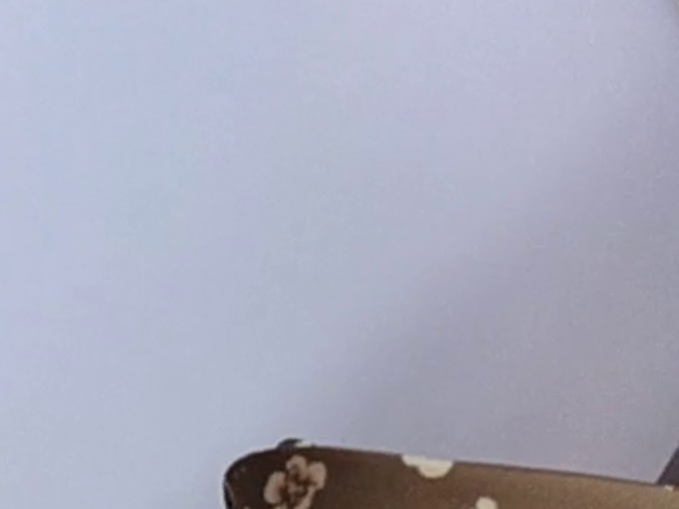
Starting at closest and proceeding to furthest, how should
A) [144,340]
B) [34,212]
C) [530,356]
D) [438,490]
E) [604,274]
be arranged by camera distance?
[438,490] < [34,212] < [144,340] < [530,356] < [604,274]

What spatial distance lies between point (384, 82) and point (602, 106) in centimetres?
24.8

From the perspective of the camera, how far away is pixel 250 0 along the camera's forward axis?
17.75 inches

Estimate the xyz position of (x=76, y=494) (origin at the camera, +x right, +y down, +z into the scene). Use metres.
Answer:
(-0.150, 0.144, 0.368)

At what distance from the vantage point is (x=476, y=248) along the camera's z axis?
0.520 metres

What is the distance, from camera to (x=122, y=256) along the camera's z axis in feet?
1.297

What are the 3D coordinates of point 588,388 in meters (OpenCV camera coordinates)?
(0.216, 0.117, 0.563)

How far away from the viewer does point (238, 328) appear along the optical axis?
42.5 cm

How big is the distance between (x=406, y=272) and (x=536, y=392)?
0.513 feet

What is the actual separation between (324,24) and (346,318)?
209 millimetres

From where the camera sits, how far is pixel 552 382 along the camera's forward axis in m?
0.544

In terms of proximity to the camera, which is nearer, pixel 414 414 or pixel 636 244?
pixel 414 414

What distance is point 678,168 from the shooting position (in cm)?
66.3

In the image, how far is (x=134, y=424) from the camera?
1.275 feet

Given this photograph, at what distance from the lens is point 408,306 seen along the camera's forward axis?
486 millimetres

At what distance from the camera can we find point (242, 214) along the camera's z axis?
0.433m

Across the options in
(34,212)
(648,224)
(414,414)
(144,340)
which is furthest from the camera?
(648,224)

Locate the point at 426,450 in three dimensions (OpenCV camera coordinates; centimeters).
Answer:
(6.4, 14.1, 48.0)

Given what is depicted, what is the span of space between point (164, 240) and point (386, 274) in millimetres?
157

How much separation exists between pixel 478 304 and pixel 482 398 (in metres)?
0.071

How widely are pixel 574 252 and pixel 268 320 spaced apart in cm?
28.5

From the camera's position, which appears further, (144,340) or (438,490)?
(144,340)

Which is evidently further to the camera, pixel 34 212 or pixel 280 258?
pixel 280 258
